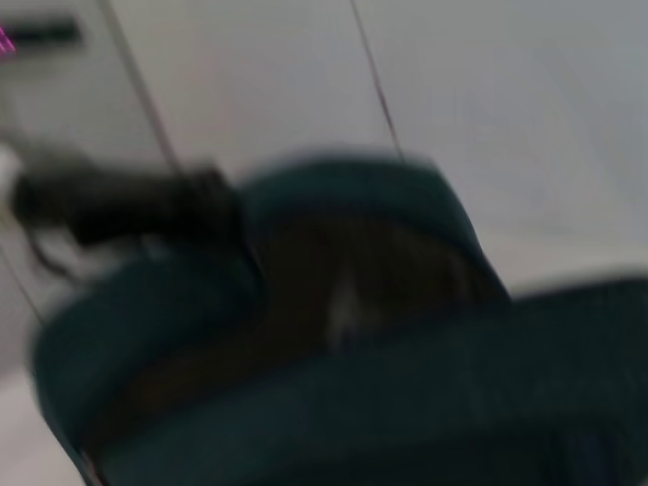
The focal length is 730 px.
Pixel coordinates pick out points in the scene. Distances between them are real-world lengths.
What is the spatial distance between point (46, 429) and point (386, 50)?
47.3 cm

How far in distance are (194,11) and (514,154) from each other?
569 mm

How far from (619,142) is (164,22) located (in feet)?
2.628

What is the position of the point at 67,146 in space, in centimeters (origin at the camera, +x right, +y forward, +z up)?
(-50.4, 145.2, 19.0)

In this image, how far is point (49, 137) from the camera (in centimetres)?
143.4

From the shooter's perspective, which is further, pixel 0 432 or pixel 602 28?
pixel 0 432

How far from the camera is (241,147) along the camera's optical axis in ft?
3.835

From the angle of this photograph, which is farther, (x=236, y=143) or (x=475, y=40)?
(x=236, y=143)

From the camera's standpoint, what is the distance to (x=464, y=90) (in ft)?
2.185

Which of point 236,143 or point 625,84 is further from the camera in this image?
point 236,143

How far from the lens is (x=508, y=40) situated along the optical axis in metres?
0.597

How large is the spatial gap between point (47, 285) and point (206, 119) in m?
0.535

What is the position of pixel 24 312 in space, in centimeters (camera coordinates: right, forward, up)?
(-61.0, 149.8, -14.1)

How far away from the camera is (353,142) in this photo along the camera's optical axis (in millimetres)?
870

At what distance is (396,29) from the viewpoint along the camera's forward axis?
69.8 centimetres

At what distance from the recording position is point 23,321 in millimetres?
1502

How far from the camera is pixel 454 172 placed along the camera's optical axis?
74.2 cm

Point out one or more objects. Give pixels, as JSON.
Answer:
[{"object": "bag", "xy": [383, 383]}]
